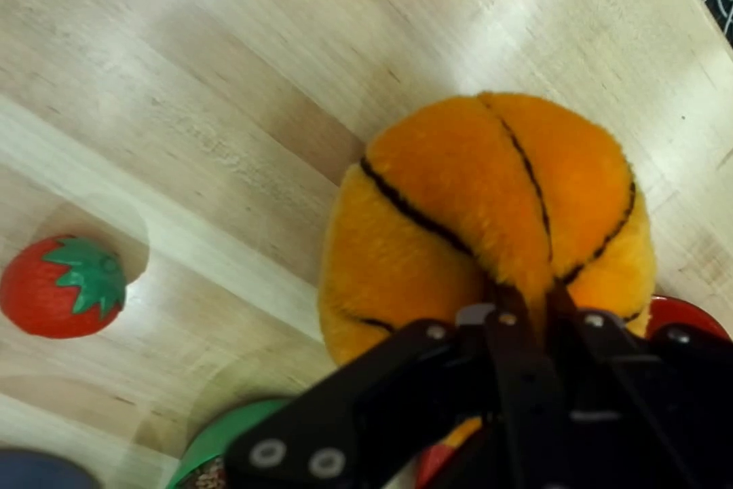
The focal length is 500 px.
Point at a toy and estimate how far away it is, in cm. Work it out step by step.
Position in the image: (63, 279)
Edges: (62, 236), (62, 337)
Apparent span = 337 − 236 = 101 px
Real span ≈ 4.2 cm
Distance from the camera = focal length × real span / apparent span = 500 × 4.2 / 101 = 20.8 cm
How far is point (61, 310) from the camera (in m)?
0.20
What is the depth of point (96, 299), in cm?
20.7
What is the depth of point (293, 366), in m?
0.29
